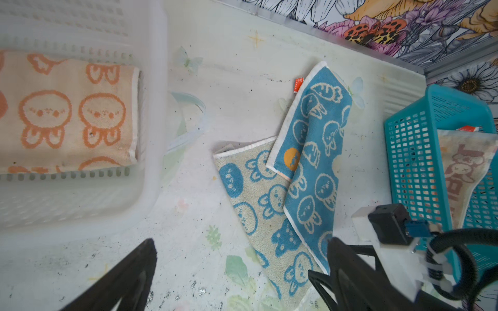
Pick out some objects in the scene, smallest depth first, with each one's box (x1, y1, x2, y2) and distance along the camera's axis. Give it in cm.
beige brown towel: [0, 51, 139, 174], 20.9 cm
blue towel: [267, 62, 352, 273], 32.3 cm
teal plastic basket: [385, 85, 498, 274], 35.9 cm

